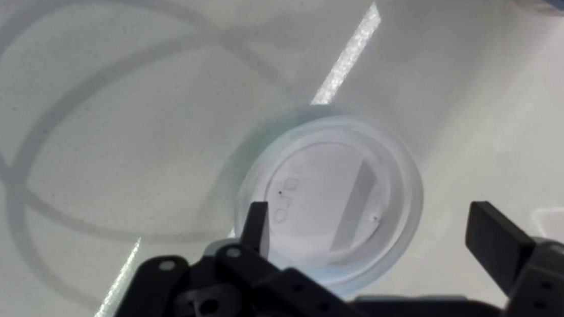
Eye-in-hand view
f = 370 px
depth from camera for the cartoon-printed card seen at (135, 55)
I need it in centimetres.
cartoon-printed card not visible
At which pixel can you see the white table, and how far away, in centimetres?
(126, 184), 16.5cm
What distance is the point at (233, 62) from the camera at? I need it in centimetres.
16.0
Can you see the cup lid? Answer yes or no.
yes
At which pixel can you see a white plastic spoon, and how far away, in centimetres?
not in view
